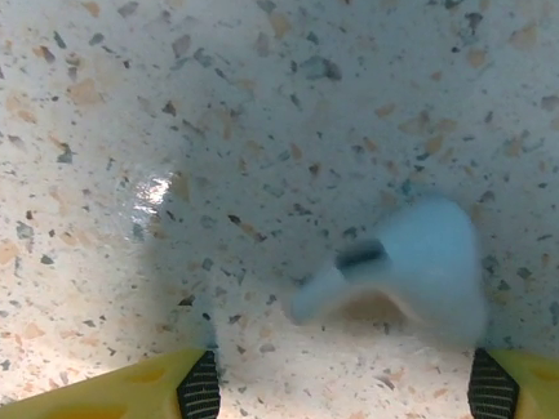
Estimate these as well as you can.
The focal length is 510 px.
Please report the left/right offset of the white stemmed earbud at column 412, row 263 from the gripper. 1.0 centimeters to the right.
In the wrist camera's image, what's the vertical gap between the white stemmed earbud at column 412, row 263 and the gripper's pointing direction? 2.7 centimeters up.
